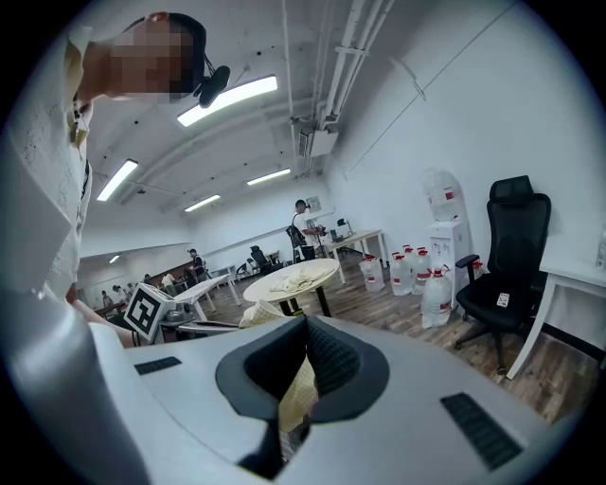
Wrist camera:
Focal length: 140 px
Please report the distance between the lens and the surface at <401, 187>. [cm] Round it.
181 cm
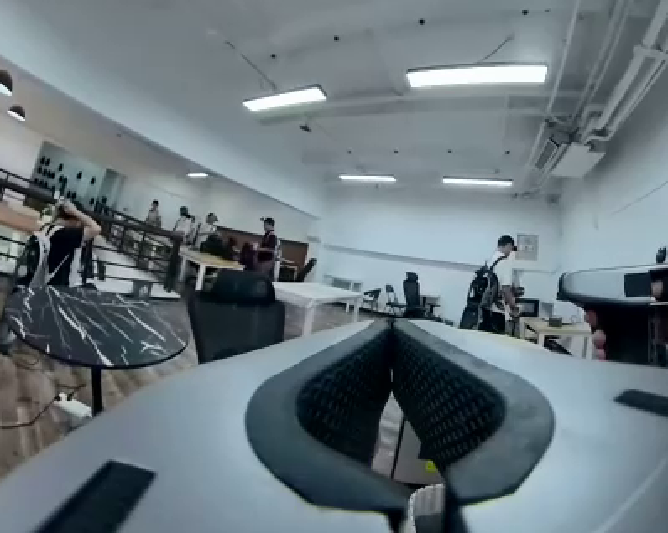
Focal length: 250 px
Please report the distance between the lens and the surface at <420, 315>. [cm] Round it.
435 cm
